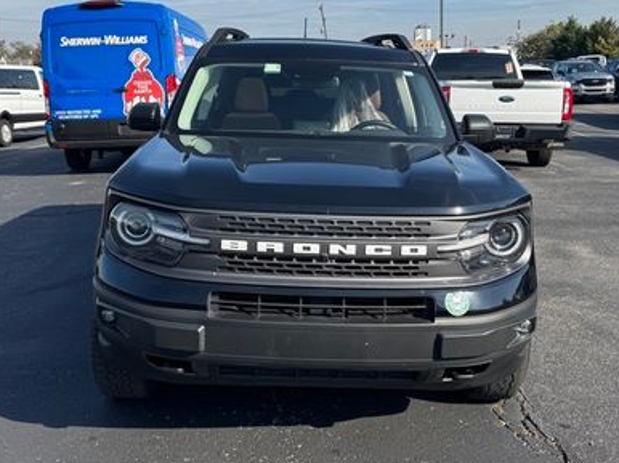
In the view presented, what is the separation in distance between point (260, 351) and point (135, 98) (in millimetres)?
9851

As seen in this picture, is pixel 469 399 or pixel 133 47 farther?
pixel 133 47

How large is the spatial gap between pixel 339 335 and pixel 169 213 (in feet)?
2.76

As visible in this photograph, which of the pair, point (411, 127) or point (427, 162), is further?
point (411, 127)

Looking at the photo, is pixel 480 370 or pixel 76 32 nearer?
pixel 480 370

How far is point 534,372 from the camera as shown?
417cm

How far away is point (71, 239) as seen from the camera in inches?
288

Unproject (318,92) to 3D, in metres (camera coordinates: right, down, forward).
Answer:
(0.05, -0.86, 4.51)

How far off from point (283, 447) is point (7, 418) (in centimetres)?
136

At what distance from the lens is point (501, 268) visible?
10.2 ft

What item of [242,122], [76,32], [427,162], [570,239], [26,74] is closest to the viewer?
[427,162]

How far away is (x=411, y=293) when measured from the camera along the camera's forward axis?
2927 mm

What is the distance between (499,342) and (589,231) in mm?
5143

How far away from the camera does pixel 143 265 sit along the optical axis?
302cm

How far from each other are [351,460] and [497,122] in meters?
9.26

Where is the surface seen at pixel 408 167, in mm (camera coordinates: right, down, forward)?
(459, -300, 3438)

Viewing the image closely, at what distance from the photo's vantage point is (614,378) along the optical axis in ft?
13.4

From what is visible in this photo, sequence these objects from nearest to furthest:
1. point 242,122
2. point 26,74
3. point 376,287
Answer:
1. point 376,287
2. point 242,122
3. point 26,74

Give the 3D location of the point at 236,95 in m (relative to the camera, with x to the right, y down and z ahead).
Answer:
(-0.44, -0.83, 4.45)

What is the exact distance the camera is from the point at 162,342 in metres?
2.94

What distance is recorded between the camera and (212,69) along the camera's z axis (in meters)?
4.61

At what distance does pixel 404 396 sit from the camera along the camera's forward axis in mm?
3791

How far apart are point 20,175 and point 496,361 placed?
1085cm
